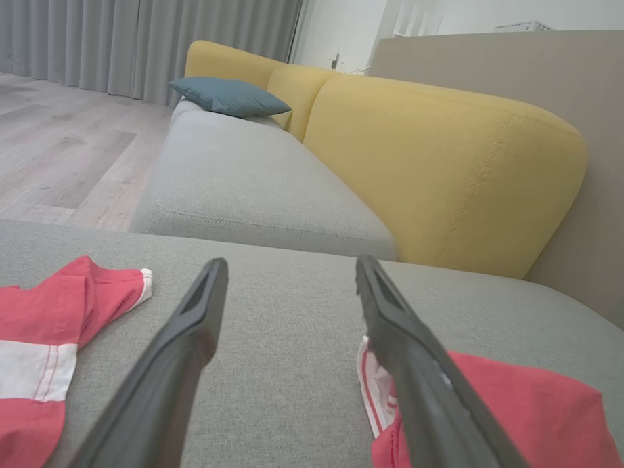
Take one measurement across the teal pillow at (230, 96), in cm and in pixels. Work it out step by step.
Physical span ≈ 65.3 cm
Opposite edges: (169, 84), (291, 109)
Span in the image = √((291 - 169)² + (109 - 84)²) = 125 px
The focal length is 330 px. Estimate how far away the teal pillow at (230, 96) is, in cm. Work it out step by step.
Distance from the camera = focal length × physical span / span in the image = 330 × 65.3 / 125 = 172.4 cm
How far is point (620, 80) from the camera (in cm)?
67.2
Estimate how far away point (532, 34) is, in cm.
88.7
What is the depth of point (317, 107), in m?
1.517
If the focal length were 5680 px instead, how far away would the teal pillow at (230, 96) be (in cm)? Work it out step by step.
Distance from the camera = focal length × physical span / span in the image = 5680 × 65.3 / 125 = 2967.2 cm
